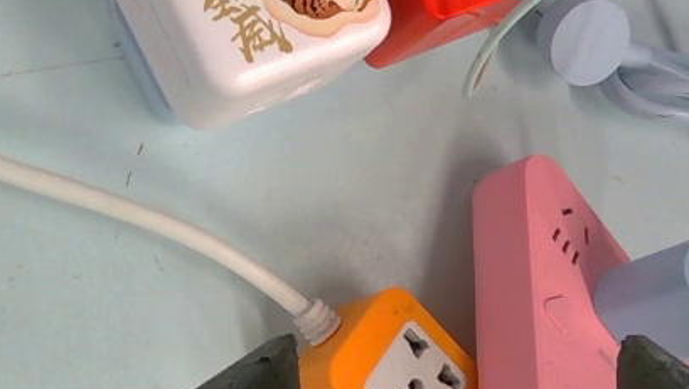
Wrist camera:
<question>How far does the spot at (563, 307) lie from the point of view of this shot? Roughly is fine. Spell it out.</question>
<answer>Two hundred fifty-seven millimetres</answer>
<question>depth of the spot at (224, 26)
Roughly is fine. Spell it out.</question>
<answer>One hundred ninety millimetres</answer>
<question>What's the camera depth reading for the spot at (651, 167)? Roughly is fine. Spell it out.</question>
<answer>Three hundred thirty-three millimetres</answer>
<question>Estimate, in the real 3D scene, the distance from the spot at (411, 223) to the spot at (78, 88). Roughly is fine. Spell it out.</question>
<answer>One hundred twenty-seven millimetres</answer>
<question>What distance is the spot at (110, 128) from the camera at? Roughly is fine. Spell it out.</question>
<answer>Two hundred sixty-four millimetres</answer>
<question>Where along the depth axis is the spot at (78, 88), counting from the camera? Roughly is fine. Spell it out.</question>
<answer>Two hundred sixty-three millimetres</answer>
<question>At what distance from the camera does the spot at (411, 223) appear? Roughly is fine. Spell it out.</question>
<answer>Two hundred ninety-four millimetres</answer>
